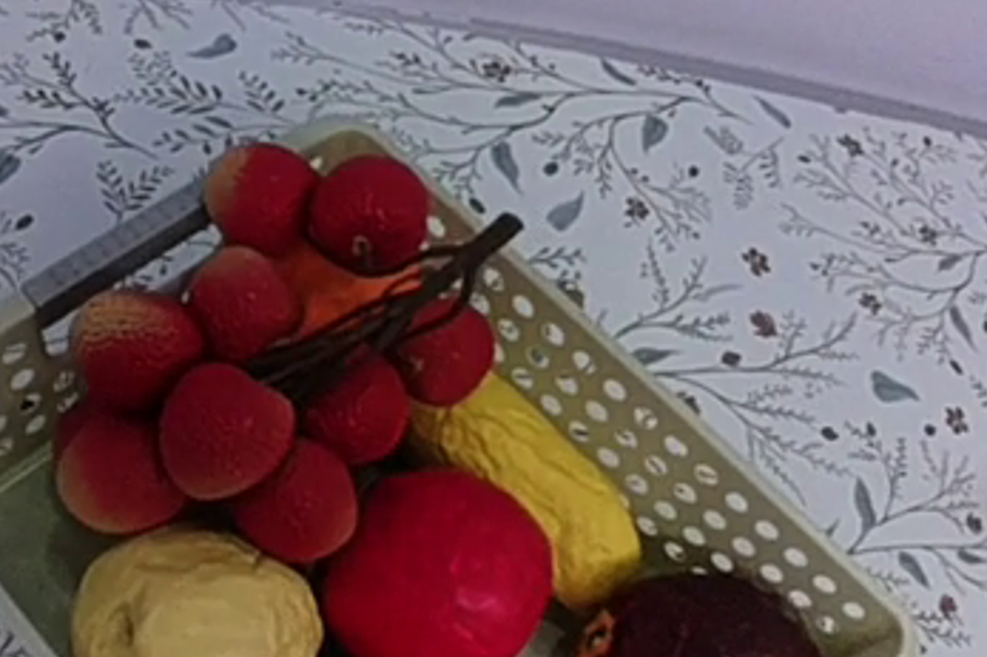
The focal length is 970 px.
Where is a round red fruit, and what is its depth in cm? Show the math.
Location: (442, 578)
Opposite edges: (356, 535), (533, 633)
Size in pixels = sqrt((533 - 356)^2 + (633 - 535)^2) = 202 px
Real size: about 6.3 cm
Distance = focal length * real size / size in pixels = 970 * 6.3 / 202 = 30.3 cm
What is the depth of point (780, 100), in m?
0.585
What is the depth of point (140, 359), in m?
0.266
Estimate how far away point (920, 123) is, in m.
0.618
